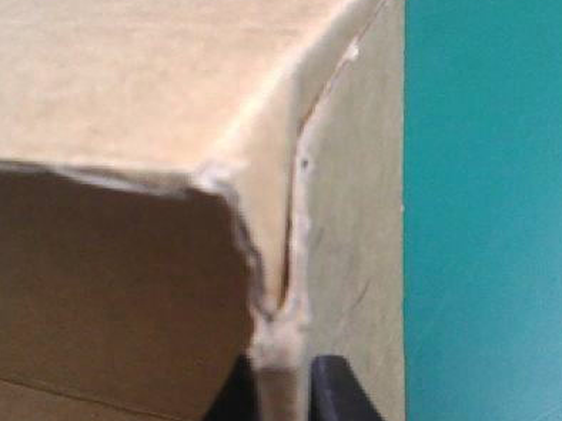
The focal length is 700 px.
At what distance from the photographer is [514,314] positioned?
0.901 ft

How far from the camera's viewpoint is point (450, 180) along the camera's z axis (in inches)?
12.74

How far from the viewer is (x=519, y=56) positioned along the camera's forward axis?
356 millimetres

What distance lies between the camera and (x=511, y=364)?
263 mm

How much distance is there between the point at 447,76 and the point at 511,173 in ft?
0.24

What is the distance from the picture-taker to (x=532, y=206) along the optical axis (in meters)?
0.30

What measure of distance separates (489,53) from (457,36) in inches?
0.92

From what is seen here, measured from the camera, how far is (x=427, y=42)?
0.38 metres

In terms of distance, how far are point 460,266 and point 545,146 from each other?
0.07 m

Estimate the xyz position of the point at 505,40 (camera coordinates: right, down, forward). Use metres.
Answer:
(0.116, -0.088, 0.366)

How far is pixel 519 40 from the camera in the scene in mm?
362

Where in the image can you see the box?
[72, 67]

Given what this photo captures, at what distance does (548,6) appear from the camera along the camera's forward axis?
0.37m

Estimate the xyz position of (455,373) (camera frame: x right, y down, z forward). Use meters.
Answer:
(0.066, 0.062, 0.268)

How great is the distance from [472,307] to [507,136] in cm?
9.2
